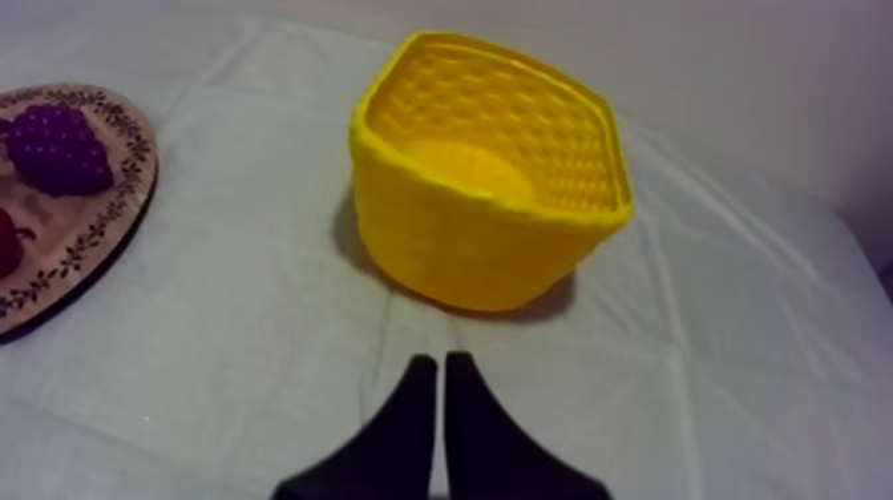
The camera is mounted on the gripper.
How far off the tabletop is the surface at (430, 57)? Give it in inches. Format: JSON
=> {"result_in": 3.3}
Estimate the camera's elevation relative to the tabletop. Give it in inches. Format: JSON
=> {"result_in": 10.4}
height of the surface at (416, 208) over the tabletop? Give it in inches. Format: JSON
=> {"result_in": 3.3}
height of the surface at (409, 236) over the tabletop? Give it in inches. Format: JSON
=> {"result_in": 2.3}
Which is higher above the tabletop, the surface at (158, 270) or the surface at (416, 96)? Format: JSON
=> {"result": "surface at (416, 96)"}
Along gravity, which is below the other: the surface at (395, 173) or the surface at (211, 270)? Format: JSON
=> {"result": "surface at (211, 270)"}
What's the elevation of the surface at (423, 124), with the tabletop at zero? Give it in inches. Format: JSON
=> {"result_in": 0.8}
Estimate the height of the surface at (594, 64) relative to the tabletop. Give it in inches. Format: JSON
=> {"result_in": 2.0}
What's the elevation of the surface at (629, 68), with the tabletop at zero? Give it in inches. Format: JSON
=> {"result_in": 2.5}
